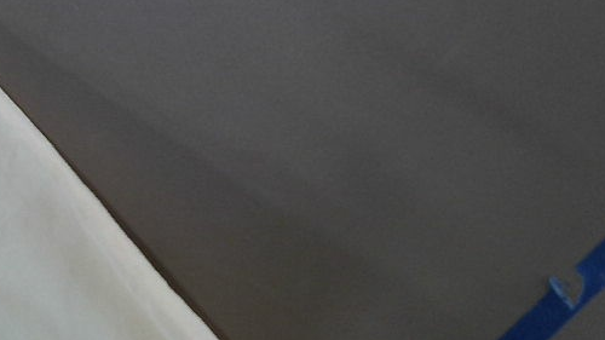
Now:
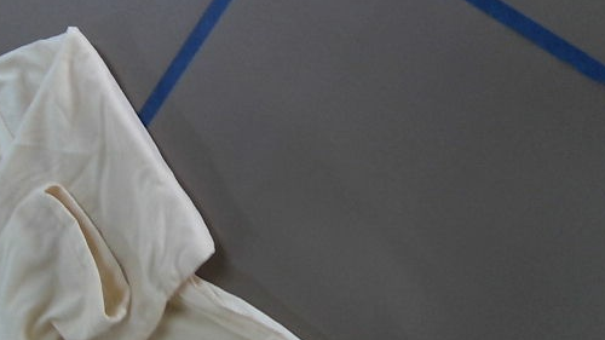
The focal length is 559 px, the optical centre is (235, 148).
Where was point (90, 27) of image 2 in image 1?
out of view
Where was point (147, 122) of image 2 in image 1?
out of view
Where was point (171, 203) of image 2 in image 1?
out of view
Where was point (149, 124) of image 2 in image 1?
out of view
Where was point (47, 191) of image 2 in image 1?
out of view
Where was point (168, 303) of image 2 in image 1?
out of view
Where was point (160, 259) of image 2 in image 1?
out of view
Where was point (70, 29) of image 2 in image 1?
out of view
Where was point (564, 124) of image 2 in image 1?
out of view
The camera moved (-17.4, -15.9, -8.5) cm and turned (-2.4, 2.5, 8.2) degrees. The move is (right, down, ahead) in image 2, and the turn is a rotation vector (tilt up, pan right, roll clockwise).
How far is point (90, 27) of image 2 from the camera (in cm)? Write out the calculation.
Same point in image 1: out of view, so can't triangulate
Estimated depth ~ 36.0 cm
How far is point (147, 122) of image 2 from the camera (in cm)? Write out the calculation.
Same point in image 1: out of view, so can't triangulate
Estimated depth ~ 35.2 cm
